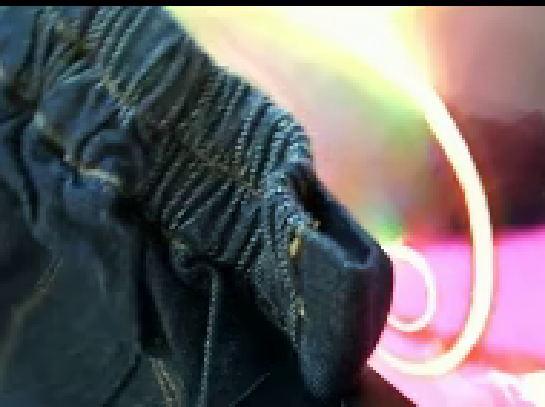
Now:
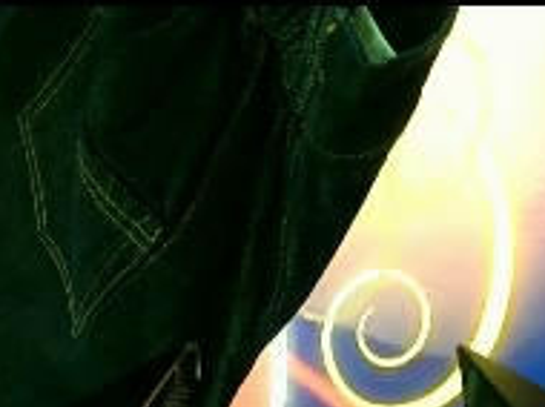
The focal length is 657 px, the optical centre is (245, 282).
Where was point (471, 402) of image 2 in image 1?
on the gripper
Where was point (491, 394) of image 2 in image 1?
on the gripper
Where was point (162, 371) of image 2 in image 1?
on the gripper
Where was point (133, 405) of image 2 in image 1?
on the gripper
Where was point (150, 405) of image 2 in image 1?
on the gripper
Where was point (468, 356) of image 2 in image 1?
on the gripper
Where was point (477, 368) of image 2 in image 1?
on the gripper
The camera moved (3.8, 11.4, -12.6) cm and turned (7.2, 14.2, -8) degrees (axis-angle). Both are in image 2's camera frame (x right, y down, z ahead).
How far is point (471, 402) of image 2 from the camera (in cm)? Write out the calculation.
Match in image 1: it moves with the camera, so can't triangulate
Estimated depth ≈ 15.1 cm
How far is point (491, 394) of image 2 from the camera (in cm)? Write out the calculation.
Match in image 1: it moves with the camera, so can't triangulate
Estimated depth ≈ 13.7 cm
